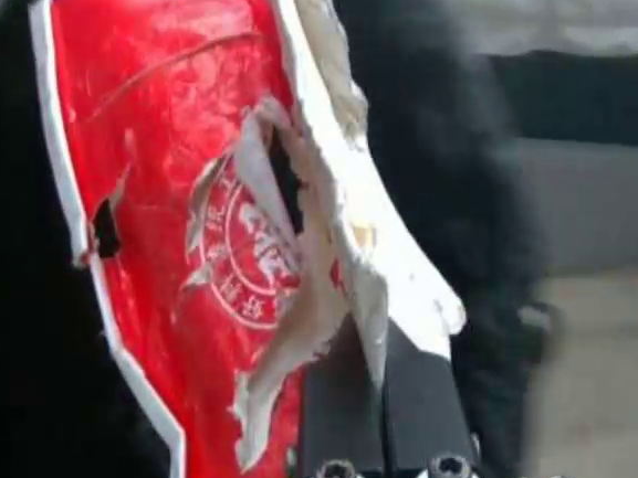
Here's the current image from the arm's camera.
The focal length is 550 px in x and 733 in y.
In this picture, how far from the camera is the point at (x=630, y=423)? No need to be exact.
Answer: about 67 cm
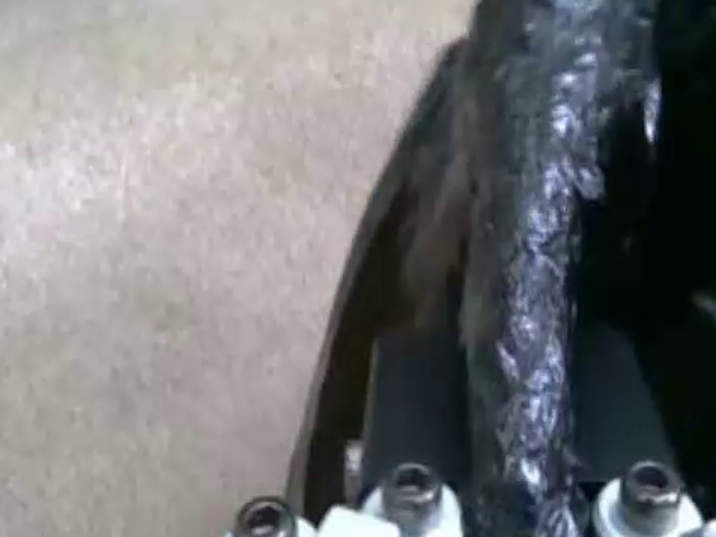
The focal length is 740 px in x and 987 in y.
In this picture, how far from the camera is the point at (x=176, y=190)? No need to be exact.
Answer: about 39 cm
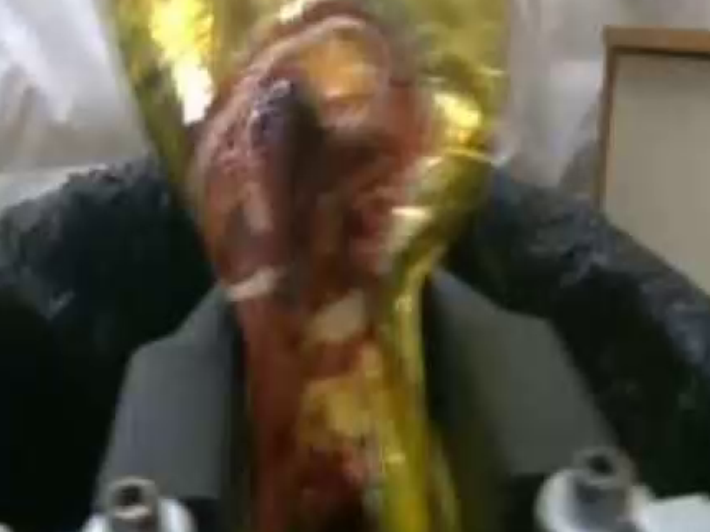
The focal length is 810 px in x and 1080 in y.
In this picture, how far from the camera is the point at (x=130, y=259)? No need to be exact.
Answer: about 20 cm
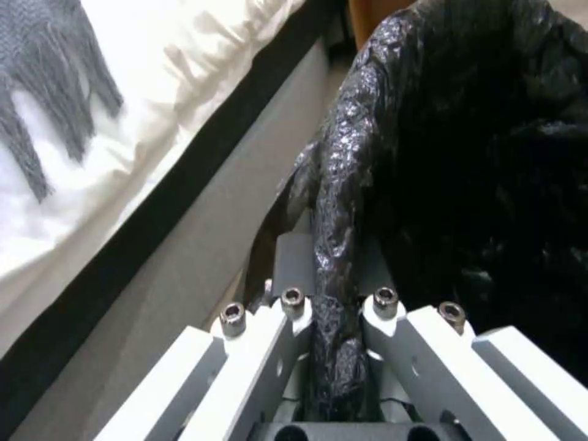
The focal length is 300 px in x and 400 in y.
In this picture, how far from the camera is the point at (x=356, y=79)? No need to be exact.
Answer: about 13 cm
